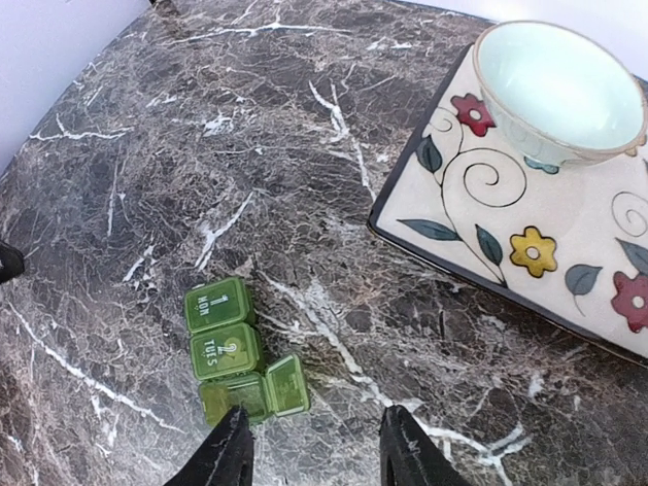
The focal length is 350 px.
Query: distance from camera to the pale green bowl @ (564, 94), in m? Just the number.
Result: 0.193
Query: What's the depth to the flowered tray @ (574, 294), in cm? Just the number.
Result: 17.0
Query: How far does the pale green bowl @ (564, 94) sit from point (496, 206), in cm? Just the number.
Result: 10.1
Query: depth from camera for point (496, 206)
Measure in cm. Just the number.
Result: 20.7
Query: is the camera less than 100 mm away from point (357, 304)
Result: no
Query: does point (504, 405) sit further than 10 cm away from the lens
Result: yes
